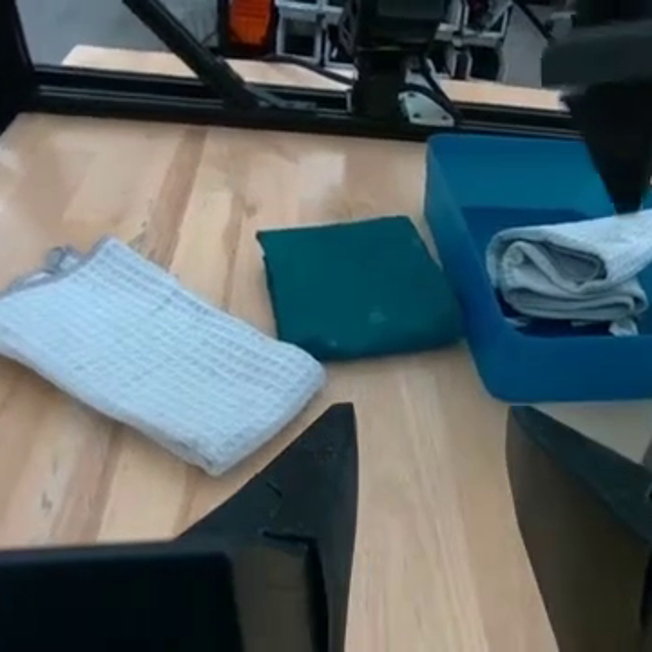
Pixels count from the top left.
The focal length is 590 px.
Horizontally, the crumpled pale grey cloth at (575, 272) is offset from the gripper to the right.
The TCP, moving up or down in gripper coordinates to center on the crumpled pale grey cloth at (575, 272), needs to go 5.3 centimeters down.
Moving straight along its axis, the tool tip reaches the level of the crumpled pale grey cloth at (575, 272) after 30.7 centimeters.
